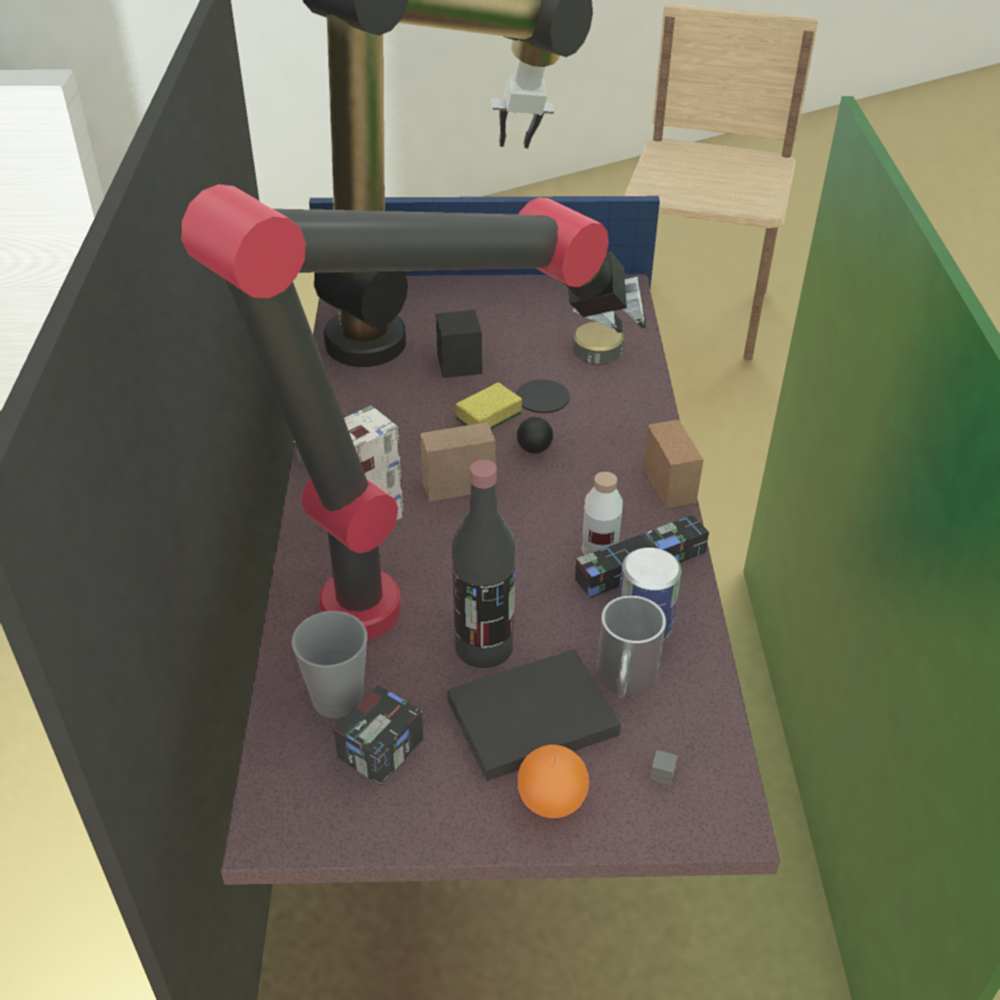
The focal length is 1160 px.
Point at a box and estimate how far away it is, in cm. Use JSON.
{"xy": [459, 343], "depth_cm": 190.8}
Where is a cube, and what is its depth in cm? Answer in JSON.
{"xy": [663, 767], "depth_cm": 134.1}
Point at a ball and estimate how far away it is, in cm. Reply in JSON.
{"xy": [534, 435], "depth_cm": 176.3}
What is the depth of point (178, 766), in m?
1.485
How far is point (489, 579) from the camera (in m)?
1.375
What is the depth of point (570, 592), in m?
1.582
